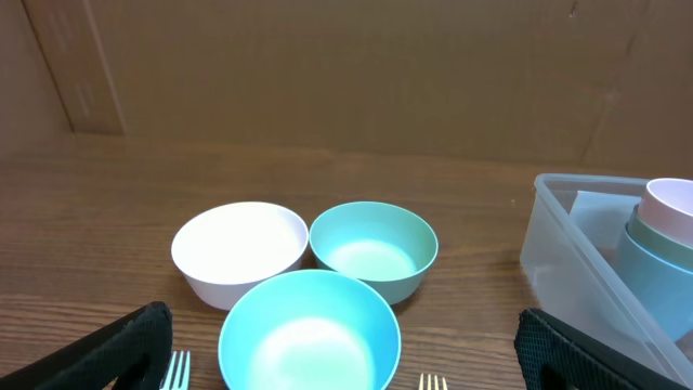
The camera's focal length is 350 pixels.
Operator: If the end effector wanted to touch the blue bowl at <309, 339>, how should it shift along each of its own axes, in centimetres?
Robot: 3.0 cm left, then 15.1 cm down, then 12.8 cm forward
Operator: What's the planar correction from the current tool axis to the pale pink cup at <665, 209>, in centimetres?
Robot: 22.5 cm right, then 4.4 cm down
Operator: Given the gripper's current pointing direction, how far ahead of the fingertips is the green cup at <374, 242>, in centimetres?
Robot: 25.4 cm
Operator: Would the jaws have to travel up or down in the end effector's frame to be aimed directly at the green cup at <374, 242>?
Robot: Down
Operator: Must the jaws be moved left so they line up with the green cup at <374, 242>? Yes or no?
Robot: No
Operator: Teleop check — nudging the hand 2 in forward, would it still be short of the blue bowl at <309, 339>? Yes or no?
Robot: Yes
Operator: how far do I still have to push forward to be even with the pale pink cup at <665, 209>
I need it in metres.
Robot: 0.146 m
